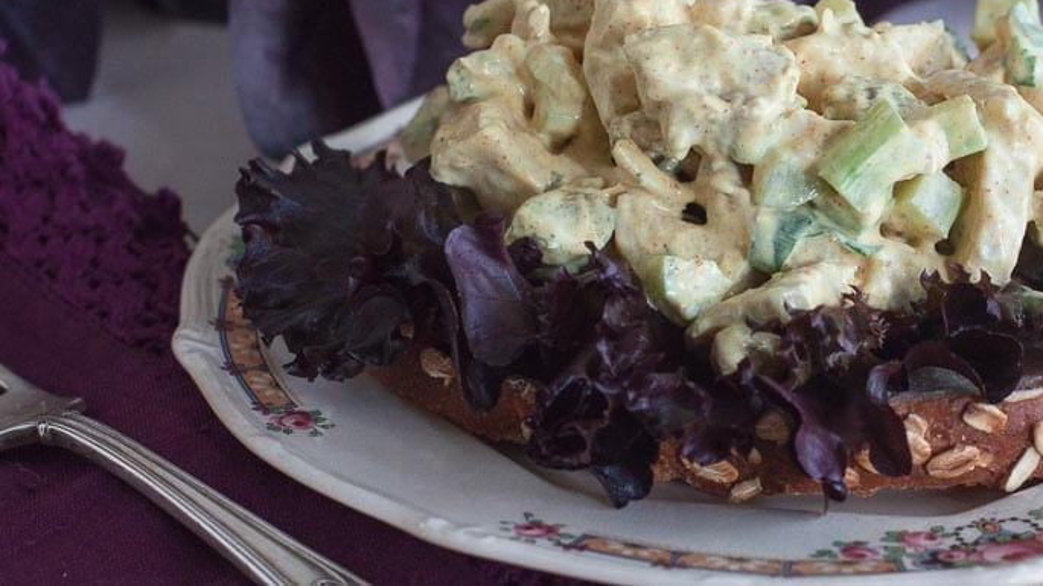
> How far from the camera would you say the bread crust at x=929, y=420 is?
It's about 0.378 m away.
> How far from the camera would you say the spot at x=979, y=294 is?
It's about 0.369 m away.
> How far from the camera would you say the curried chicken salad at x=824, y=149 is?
It's about 0.378 m away.
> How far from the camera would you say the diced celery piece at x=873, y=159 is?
It's about 0.371 m away.
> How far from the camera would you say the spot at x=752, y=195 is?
It's about 0.379 m away.
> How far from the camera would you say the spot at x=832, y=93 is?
It's about 0.390 m away.
